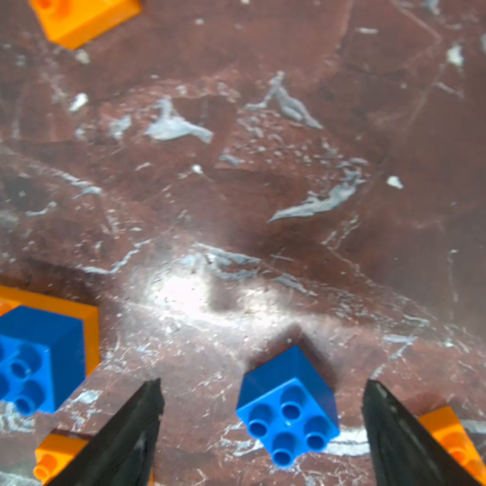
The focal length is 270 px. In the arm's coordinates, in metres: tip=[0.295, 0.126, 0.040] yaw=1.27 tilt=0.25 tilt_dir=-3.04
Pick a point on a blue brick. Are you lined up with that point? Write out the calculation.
Blue brick: at (286, 406)
Spot straight below the gripper: (269, 339)
Gap right in the image ≈ 0.009 m
Gap up in the image ≈ -0.015 m
Image right, in the arm's axes = (cos(yaw), sin(yaw)) = (cos(1.27), sin(1.27)) = (0.296, 0.955)
Image up, in the arm's axes = (-sin(yaw), cos(yaw)) = (-0.955, 0.296)
Move = gap right × image right + gap up × image up = 0.009 × (0.296, 0.955) + (-0.015) × (-0.955, 0.296) = (0.017, 0.004) m
Target = tip + move = (0.295, 0.126) + (0.017, 0.004) = (0.312, 0.130) m
Length of the move = √(0.017² + 0.004²) = 0.017 m
Lined up (within 0.02 m)? 0.017 < 0.02, so yes
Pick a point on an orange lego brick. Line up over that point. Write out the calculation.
Orange lego brick: at (441, 422)
Spot straight below the gripper: (269, 339)
Gap right in the image ≈ 0.077 m
Gap up in the image ≈ -0.028 m
Image right, in the arm's axes = (cos(yaw), sin(yaw)) = (cos(1.27), sin(1.27)) = (0.296, 0.955)
Image up, in the arm's axes = (-sin(yaw), cos(yaw)) = (-0.955, 0.296)
Move = gap right × image right + gap up × image up = 0.077 × (0.296, 0.955) + (-0.028) × (-0.955, 0.296) = (0.050, 0.065) m
Target = tip + move = (0.295, 0.126) + (0.050, 0.065) = (0.345, 0.191) m
Length of the move = √(0.050² + 0.065²) = 0.082 m
Already lined up (within 0.02 m)? 0.082 ≥ 0.02, so no
